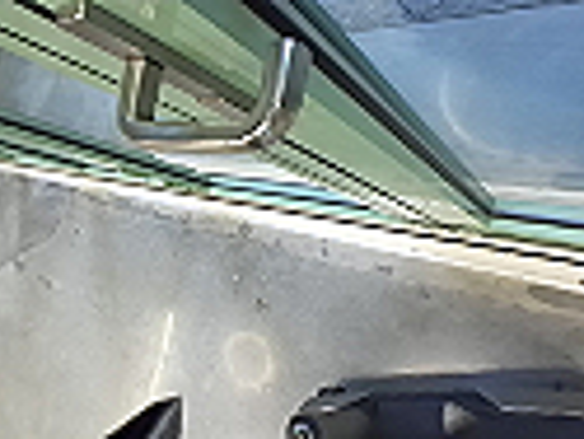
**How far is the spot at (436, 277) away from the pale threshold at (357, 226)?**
approximately 0.27m

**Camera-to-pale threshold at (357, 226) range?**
approximately 1.28m

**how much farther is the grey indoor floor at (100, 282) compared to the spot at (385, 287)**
approximately 0.72m

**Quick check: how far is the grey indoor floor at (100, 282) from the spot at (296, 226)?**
approximately 1.10m

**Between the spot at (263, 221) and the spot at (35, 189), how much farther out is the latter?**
approximately 0.92m

